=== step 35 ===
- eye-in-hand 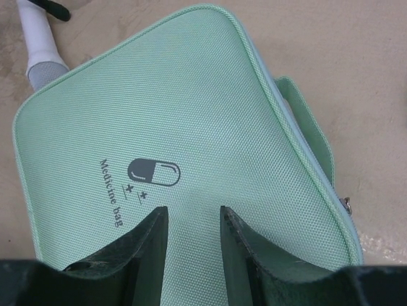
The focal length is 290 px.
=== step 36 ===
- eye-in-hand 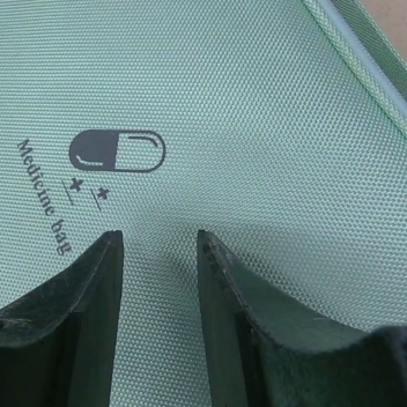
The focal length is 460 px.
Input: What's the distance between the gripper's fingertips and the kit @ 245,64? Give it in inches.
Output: roughly 2.9 inches
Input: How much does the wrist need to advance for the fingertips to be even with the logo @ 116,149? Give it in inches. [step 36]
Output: That'd be 1.7 inches.
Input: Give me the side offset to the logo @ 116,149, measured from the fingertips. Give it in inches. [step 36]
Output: Looks like 0.7 inches left.
